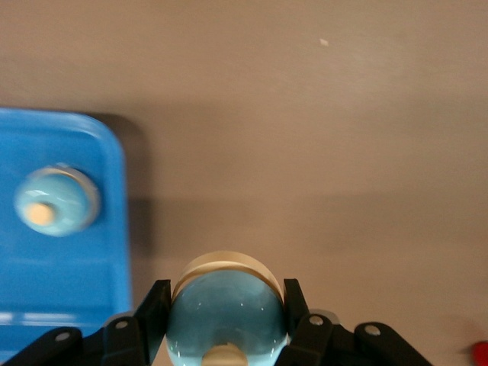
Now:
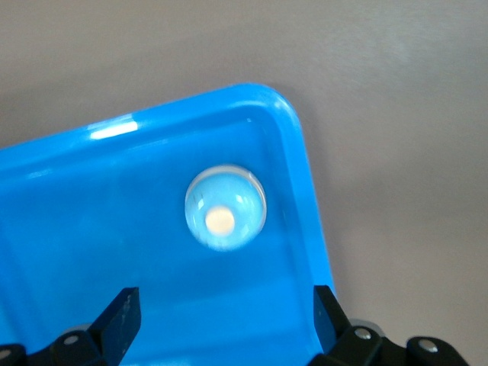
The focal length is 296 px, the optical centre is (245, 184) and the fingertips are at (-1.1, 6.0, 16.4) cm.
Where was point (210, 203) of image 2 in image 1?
[35, 199]
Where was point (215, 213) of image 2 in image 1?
[37, 207]
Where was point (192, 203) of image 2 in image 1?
[20, 196]
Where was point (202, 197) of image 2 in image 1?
[29, 193]
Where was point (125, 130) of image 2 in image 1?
out of view
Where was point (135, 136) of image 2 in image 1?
out of view
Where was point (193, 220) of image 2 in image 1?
[19, 208]
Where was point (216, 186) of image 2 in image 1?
[45, 186]
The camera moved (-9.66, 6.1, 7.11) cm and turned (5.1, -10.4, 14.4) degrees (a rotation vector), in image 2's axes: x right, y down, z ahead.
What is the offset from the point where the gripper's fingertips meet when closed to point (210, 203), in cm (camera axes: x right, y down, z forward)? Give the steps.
In image 1: (35, 199)
Lens distortion: small
Corrected for the turn = (35, 199) rotated by (-5.1, 10.4, -14.4) degrees = (117, 264)
Parallax in x = 117 - 210 = -93 px
Pixels from centre = 117 - 245 = -128 px
Depth = (focal length × move right - pixels from centre × move ahead) / parallax = (296 × (-9.66) - (-128) × 7.11) / (-93) = (-2859.36 - (-910.08)) / (-93) = -1949.28 / (-93) = 21.0 cm
Right of the camera = (x - centre x) × depth / focal length = (210 - 245) × 21.0 / 296 = -2.5 cm
Down from the camera = (y - centre y) × depth / focal length = (203 - 184) × 21.0 / 296 = 1.3 cm
Offset = (right, down, depth) - fingertips = (-2.5, 1.3, 21.0) - (-1.1, 6.0, 16.4) = (-1.4, -4.7, 4.6) cm
Would closing now pinch that exact spot? no
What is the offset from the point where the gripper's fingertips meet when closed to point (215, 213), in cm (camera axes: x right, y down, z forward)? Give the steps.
In image 1: (37, 207)
Lens distortion: small
Corrected for the turn = (37, 207) rotated by (-5.1, 10.4, -14.4) degrees = (120, 271)
Parallax in x = 120 - 215 = -95 px
Pixels from centre = 120 - 245 = -125 px
Depth = (focal length × move right - pixels from centre × move ahead) / parallax = (296 × (-9.66) - (-125) × 7.11) / (-95) = (-2859.36 - (-888.75)) / (-95) = -1970.61 / (-95) = 20.7 cm
Right of the camera = (x - centre x) × depth / focal length = (215 - 245) × 20.7 / 296 = -2.1 cm
Down from the camera = (y - centre y) × depth / focal length = (213 - 184) × 20.7 / 296 = 2.0 cm
Offset = (right, down, depth) - fingertips = (-2.1, 2.0, 20.7) - (-1.1, 6.0, 16.4) = (-1.0, -4.0, 4.3) cm
Would closing now pinch that exact spot? no
